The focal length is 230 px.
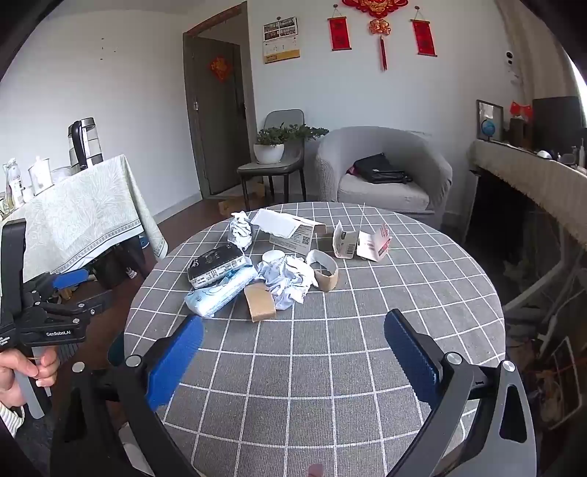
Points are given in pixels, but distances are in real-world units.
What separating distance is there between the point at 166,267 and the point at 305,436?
0.30 meters

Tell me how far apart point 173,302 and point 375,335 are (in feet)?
0.74

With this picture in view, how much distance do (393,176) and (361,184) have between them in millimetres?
204

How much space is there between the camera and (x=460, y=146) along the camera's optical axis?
3.742 ft

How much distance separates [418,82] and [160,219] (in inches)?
99.48

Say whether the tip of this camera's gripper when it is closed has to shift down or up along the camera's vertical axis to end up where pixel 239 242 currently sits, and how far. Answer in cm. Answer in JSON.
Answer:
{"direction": "up", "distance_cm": 4.3}

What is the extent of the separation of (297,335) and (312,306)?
3.9cm

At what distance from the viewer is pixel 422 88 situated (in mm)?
1067

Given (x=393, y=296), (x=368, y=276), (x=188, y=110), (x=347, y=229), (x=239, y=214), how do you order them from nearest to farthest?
(x=393, y=296) < (x=368, y=276) < (x=239, y=214) < (x=347, y=229) < (x=188, y=110)

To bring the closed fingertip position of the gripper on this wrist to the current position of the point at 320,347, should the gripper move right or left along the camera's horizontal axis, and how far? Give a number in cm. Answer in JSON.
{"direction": "right", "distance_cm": 2.3}

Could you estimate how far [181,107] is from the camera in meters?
1.83

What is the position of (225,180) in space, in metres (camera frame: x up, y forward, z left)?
(0.833, 2.629, 0.842)

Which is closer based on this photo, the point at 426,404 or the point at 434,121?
the point at 426,404

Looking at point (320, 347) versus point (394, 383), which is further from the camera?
point (320, 347)

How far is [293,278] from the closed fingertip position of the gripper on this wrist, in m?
0.08

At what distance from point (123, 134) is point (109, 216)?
1.49m

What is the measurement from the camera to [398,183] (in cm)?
112.9

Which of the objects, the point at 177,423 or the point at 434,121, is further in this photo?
the point at 434,121

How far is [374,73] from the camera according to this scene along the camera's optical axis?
3.794ft

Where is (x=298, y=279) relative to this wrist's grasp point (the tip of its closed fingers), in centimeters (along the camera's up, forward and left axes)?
(0.6, 8.3, -0.4)

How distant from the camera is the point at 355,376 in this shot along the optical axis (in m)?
0.15

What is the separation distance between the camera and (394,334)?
0.298 ft

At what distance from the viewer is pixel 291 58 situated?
51.56 inches

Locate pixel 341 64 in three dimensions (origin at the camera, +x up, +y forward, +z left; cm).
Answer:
(132.9, 120.3, -35.5)

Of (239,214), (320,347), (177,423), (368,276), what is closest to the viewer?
(177,423)

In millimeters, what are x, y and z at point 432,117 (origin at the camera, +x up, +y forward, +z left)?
(899, 1141, -967)

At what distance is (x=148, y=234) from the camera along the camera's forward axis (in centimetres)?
69.2
